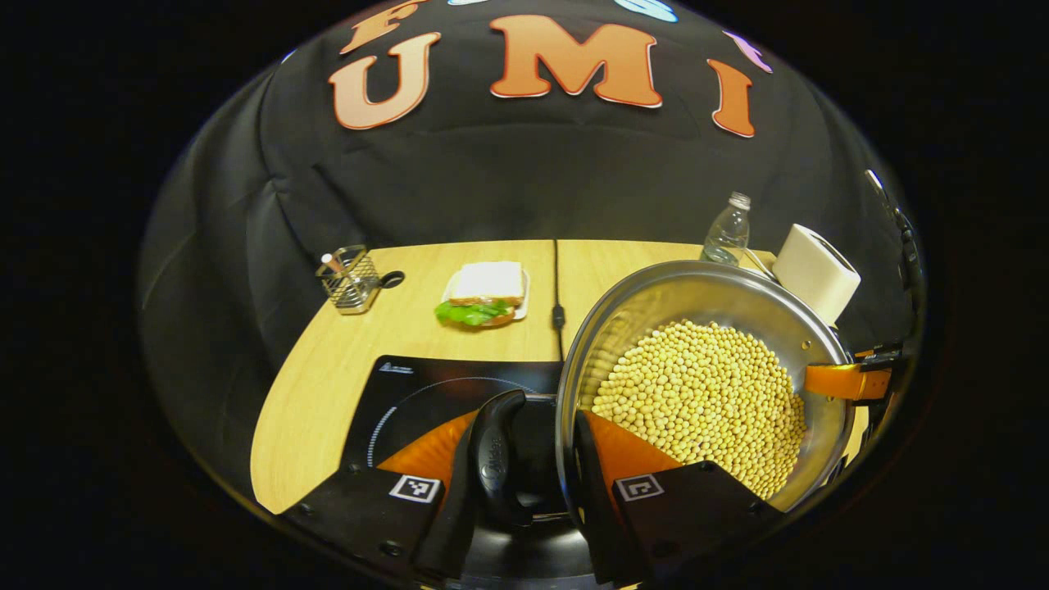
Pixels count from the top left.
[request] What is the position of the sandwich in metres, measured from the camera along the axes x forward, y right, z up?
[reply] (0.381, -0.054, 0.010)
